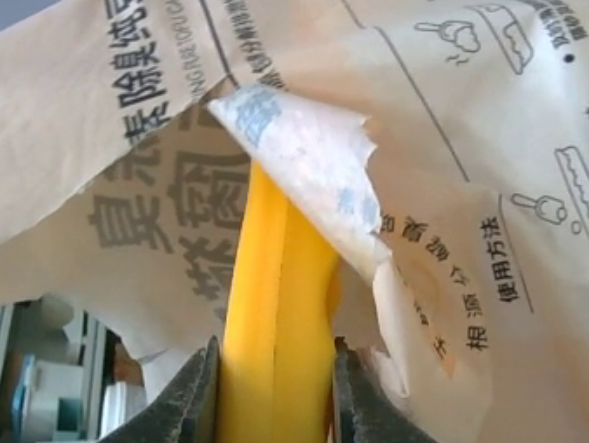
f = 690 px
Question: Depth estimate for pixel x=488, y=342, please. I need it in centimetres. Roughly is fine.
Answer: 14

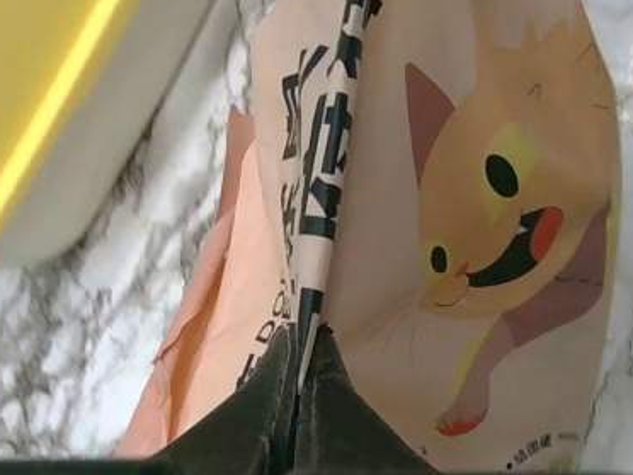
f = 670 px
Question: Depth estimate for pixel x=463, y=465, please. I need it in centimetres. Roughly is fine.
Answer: 17

